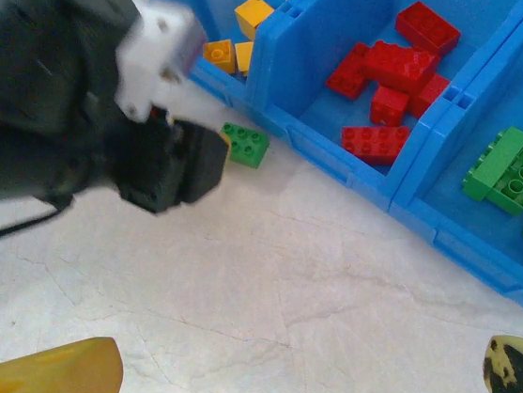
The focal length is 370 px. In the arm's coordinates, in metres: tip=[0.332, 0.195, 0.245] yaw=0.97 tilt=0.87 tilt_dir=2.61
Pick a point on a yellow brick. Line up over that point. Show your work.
Yellow brick: at (253, 11)
Going straight down, the gripper lands at: (325, 369)
Gap right in the image ≈ -0.065 m
Gap up in the image ≈ 0.373 m
Image right, in the arm's axes = (cos(yaw), sin(yaw)) = (cos(0.97), sin(0.97)) = (0.565, 0.825)
Image up, in the arm's axes = (-sin(yaw), cos(yaw)) = (-0.825, 0.565)
Move = gap right × image right + gap up × image up = -0.065 × (0.565, 0.825) + 0.373 × (-0.825, 0.565) = (-0.344, 0.157) m
Goal = tip + move = (0.332, 0.195) + (-0.344, 0.157) = (-0.012, 0.352) m
Length of the move = √((-0.344)² + 0.157²) = 0.378 m
Lined up before the move (within 0.02 m)? 0.378 ≥ 0.02, so no
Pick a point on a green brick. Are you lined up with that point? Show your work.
Green brick: at (249, 143)
Going straight down, the gripper lands at: (325, 369)
Gap right in the image ≈ -0.068 m
Gap up in the image ≈ 0.213 m
Image right, in the arm's axes = (cos(yaw), sin(yaw)) = (cos(0.97), sin(0.97)) = (0.565, 0.825)
Image up, in the arm's axes = (-sin(yaw), cos(yaw)) = (-0.825, 0.565)
Move = gap right × image right + gap up × image up = -0.068 × (0.565, 0.825) + 0.213 × (-0.825, 0.565) = (-0.214, 0.064) m
Goal = tip + move = (0.332, 0.195) + (-0.214, 0.064) = (0.118, 0.259) m
Length of the move = √((-0.214)² + 0.064²) = 0.223 m
Lined up (within 0.02 m)? 0.223 ≥ 0.02, so no
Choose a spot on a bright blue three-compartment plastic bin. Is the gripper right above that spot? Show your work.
Bright blue three-compartment plastic bin: at (522, 33)
Going straight down, the gripper lands at: (325, 369)
Gap right in the image ≈ 0.153 m
Gap up in the image ≈ 0.220 m
Image right, in the arm's axes = (cos(yaw), sin(yaw)) = (cos(0.97), sin(0.97)) = (0.565, 0.825)
Image up, in the arm's axes = (-sin(yaw), cos(yaw)) = (-0.825, 0.565)
Move = gap right × image right + gap up × image up = 0.153 × (0.565, 0.825) + 0.220 × (-0.825, 0.565) = (-0.095, 0.251) m
Goal = tip + move = (0.332, 0.195) + (-0.095, 0.251) = (0.237, 0.446) m
Length of the move = √((-0.095)² + 0.251²) = 0.268 m
Lined up (within 0.02 m)? 0.268 ≥ 0.02, so no
